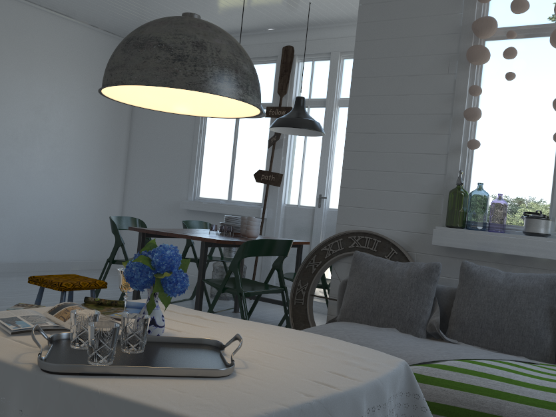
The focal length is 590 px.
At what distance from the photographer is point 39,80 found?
8.28 metres

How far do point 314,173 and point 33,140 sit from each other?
395 centimetres

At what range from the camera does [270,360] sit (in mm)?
2029

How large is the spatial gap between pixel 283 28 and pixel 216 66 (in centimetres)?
638

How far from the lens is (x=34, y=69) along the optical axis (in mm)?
8208

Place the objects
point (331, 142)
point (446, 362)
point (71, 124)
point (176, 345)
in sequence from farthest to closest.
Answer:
point (71, 124) → point (331, 142) → point (446, 362) → point (176, 345)

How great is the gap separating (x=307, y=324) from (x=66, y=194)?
5.43m

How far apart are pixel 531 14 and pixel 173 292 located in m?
3.35

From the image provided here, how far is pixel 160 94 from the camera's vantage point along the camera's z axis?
2.45 metres

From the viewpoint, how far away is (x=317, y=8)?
280 inches

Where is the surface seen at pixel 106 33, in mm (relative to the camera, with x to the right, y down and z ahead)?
(-2623, -2679, 9118)

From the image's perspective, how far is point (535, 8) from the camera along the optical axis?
4.09 m

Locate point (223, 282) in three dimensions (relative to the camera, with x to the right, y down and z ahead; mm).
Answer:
(-433, 584, 4682)

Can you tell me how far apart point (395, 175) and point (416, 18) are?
1200 mm

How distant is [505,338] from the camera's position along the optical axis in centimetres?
341

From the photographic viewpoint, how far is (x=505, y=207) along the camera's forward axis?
39.4 feet

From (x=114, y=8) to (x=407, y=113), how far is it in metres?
5.08

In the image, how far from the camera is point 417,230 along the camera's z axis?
14.4ft

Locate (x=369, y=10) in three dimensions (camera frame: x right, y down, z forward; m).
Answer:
(0.73, -1.58, 4.73)

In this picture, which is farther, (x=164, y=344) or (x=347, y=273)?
(x=347, y=273)

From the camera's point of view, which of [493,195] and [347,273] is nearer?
[493,195]

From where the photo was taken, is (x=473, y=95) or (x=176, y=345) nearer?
(x=176, y=345)

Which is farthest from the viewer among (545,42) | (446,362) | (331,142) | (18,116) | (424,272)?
(18,116)
